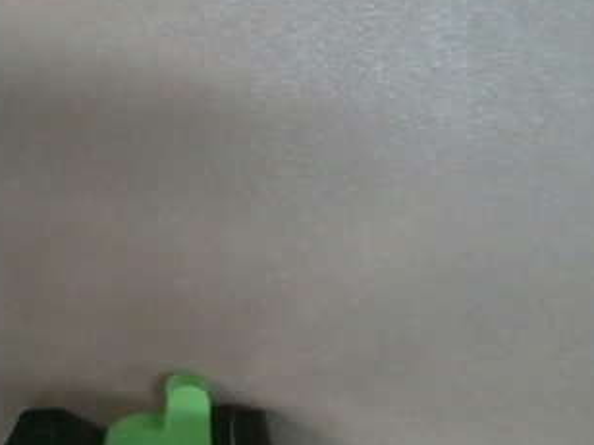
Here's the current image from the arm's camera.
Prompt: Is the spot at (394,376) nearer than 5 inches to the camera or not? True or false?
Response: false

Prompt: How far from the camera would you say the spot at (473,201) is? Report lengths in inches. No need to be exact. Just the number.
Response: 6

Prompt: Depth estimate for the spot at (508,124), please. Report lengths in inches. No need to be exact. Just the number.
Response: 6

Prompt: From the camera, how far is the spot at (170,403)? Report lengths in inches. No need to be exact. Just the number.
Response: 6

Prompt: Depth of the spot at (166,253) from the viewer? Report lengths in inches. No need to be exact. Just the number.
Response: 6

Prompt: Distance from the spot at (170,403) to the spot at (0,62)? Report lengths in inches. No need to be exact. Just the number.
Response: 3

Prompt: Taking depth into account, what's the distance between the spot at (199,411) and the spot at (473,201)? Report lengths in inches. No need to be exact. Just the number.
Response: 3

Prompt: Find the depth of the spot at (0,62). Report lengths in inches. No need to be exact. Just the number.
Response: 5

